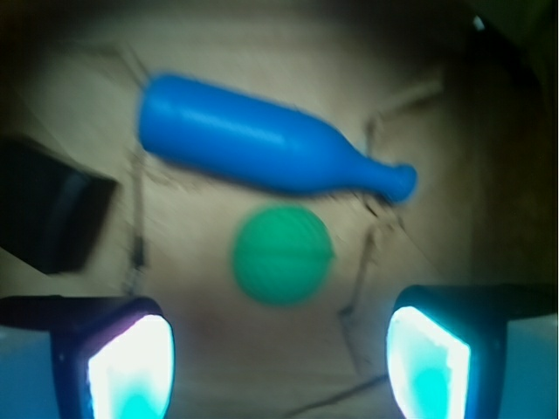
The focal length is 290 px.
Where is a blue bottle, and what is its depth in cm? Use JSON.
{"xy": [214, 130], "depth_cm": 10.5}
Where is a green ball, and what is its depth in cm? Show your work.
Location: (282, 250)
Endpoints: (282, 206), (282, 305)
Apparent span = 305 - 206 = 99 px
Physical span ~ 3.7 cm
Depth = focal length * physical span / apparent span = 290 * 3.7 / 99 = 10.8 cm
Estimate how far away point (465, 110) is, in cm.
12.9
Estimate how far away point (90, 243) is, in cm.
11.4
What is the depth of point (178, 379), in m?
0.132
